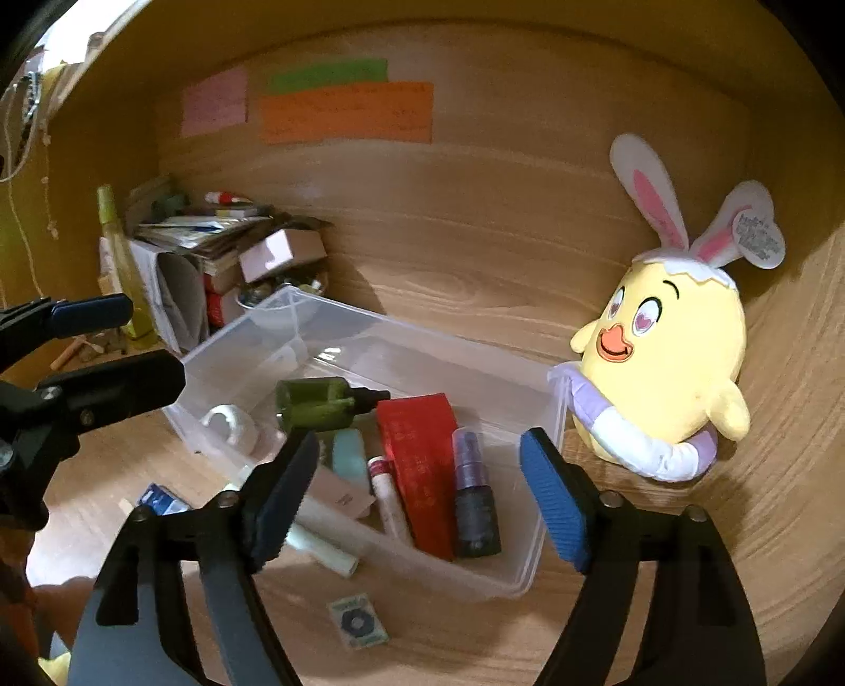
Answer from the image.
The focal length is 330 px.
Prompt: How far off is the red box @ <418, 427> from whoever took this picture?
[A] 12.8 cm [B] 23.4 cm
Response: B

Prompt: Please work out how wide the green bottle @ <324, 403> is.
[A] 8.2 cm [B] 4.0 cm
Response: B

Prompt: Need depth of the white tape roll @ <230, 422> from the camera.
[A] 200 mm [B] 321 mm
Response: A

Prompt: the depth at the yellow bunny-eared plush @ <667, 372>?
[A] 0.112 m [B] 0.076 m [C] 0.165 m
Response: C

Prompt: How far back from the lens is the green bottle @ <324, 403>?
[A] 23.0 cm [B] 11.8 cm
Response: A

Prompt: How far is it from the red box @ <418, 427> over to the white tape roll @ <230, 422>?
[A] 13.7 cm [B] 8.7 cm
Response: A

